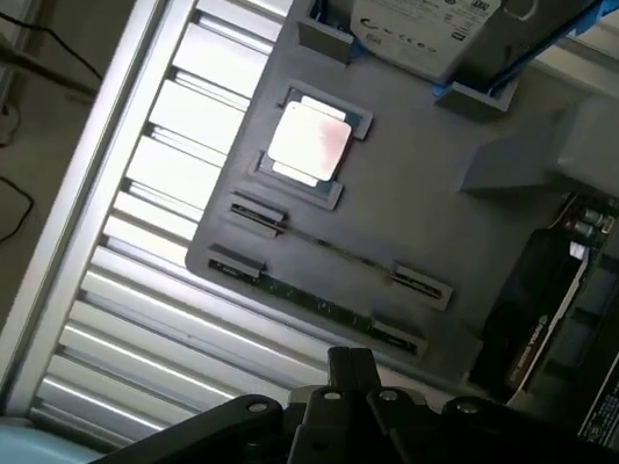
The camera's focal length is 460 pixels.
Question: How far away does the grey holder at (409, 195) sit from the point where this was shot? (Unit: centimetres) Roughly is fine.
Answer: 29 centimetres

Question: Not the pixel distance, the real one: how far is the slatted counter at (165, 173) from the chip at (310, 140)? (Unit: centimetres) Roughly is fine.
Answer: 10 centimetres

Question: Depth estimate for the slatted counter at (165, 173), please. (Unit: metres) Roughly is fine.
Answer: 0.30 metres

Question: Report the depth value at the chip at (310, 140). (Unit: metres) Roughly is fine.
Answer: 0.27 metres

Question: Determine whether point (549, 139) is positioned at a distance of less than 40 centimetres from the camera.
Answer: yes

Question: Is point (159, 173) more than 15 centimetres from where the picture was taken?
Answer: yes

